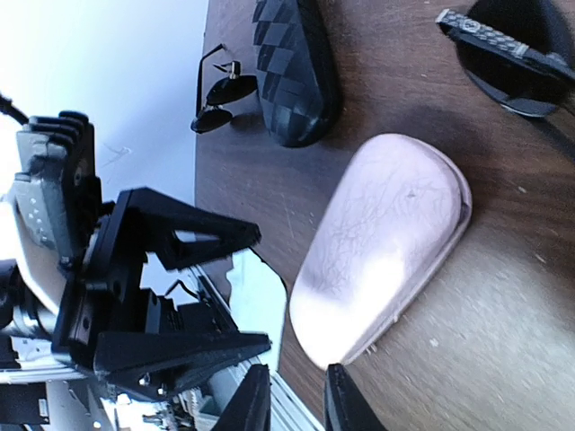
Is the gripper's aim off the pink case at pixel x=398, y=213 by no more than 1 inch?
No
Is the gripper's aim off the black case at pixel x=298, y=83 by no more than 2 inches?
No
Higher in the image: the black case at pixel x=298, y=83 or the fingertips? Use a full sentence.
The black case at pixel x=298, y=83 is higher in the image.
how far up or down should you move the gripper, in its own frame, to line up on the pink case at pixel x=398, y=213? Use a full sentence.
In the gripper's own frame, the vertical correction needed to align with the pink case at pixel x=398, y=213 is 1.5 inches up.
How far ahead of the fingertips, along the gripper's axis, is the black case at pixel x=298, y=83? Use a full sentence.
The approach depth from the fingertips to the black case at pixel x=298, y=83 is about 5.7 inches.
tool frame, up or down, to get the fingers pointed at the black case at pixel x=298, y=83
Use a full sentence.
In the gripper's frame, the vertical direction toward the black case at pixel x=298, y=83 is up.
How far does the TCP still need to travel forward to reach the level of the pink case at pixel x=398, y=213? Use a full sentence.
In the pointing direction, the distance still to close between the jaws and the pink case at pixel x=398, y=213 is 1.9 inches.
